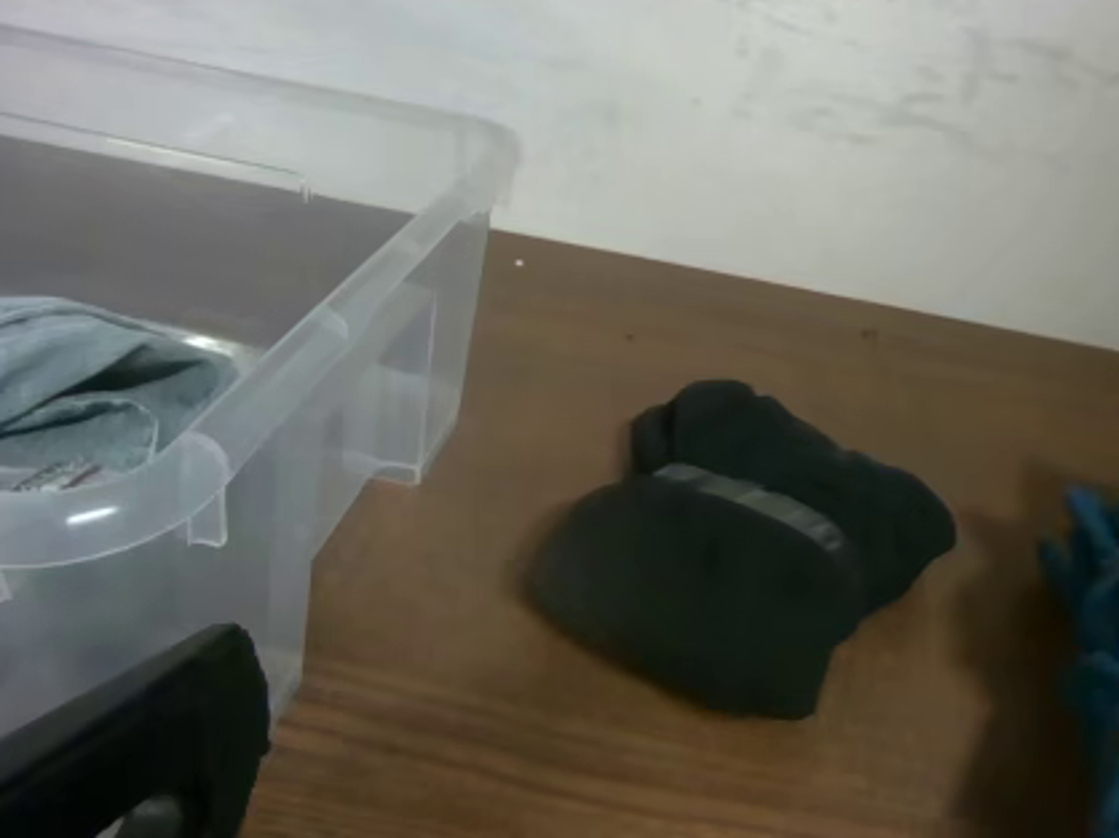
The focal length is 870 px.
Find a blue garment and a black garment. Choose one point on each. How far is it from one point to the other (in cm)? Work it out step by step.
Blue garment: pixel (22, 392), depth ≈ 33.4 cm
Black garment: pixel (689, 579), depth ≈ 29.8 cm
Offset across the image ≈ 26.6 cm
Depth offset = 33.4 - 29.8 = 3.6 cm
Distance = √(offset across the image² + depth offset²) = √(26.6² + 3.6²) = 26.8 cm
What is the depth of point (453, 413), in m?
0.402
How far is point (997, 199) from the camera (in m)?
0.604
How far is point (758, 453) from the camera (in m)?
0.373
